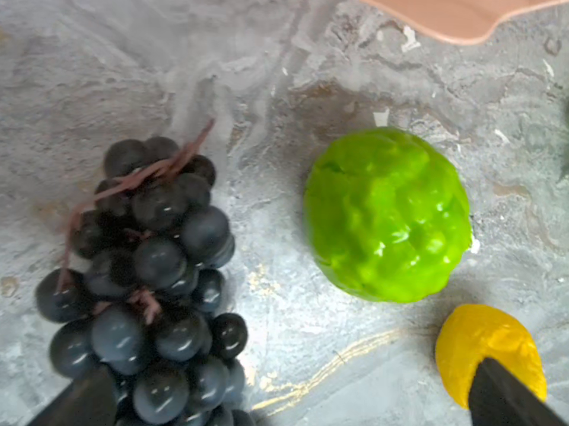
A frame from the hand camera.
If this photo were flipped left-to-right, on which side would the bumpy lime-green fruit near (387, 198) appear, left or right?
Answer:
left
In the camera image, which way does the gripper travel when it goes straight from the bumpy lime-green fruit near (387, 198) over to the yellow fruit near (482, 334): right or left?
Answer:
right
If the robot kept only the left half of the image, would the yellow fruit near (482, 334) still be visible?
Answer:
no
